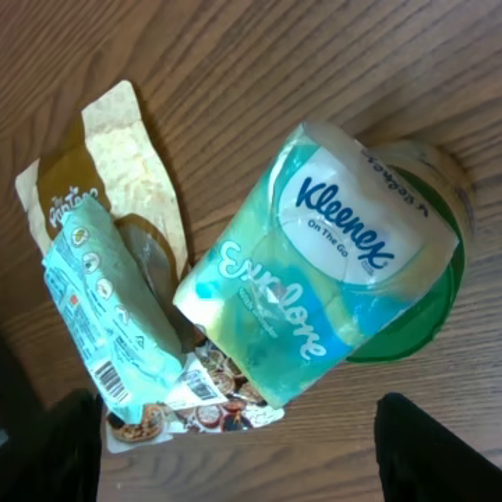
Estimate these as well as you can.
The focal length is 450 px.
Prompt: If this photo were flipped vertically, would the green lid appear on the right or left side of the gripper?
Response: Right

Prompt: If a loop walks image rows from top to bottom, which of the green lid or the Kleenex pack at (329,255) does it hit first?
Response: The Kleenex pack

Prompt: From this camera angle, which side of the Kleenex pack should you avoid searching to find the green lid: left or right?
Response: Left

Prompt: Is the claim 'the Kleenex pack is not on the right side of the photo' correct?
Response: No

